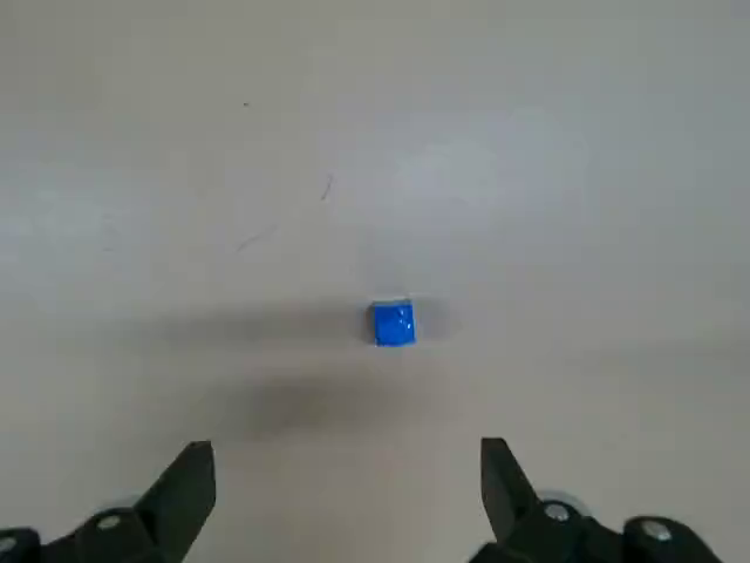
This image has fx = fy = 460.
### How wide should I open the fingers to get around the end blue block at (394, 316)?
3.1 cm

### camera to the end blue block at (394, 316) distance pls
35.4 cm

